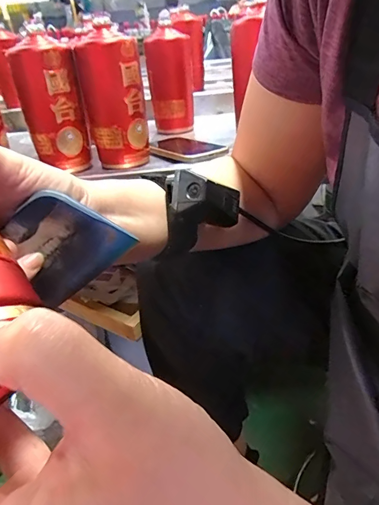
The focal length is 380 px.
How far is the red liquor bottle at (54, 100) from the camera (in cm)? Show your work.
Endpoints: (36, 46), (62, 169)
Actual span ≈ 17.6 cm
Apparent span = √((62 − 36)² + (169 − 46)²) = 126 px
Distance from the camera = focal length × actual span ÷ apparent span = 380 × 17.6 ÷ 126 = 53.1 cm
